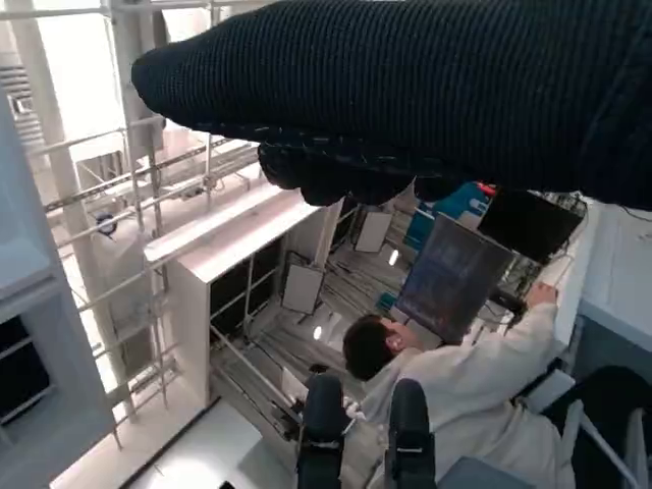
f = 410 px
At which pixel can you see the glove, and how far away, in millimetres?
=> (428, 92), 62 mm
